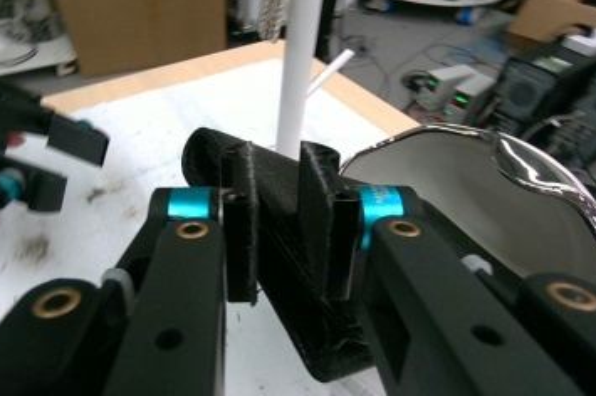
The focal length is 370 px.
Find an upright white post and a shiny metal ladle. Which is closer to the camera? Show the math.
Upright white post: at (299, 69), depth ~ 25.3 cm
Shiny metal ladle: at (517, 161), depth ~ 17.3 cm
Comparison: 17.3 < 25.3
Closer: shiny metal ladle
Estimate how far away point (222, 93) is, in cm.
43.4
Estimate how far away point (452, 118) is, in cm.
150.7
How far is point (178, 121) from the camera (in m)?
0.391
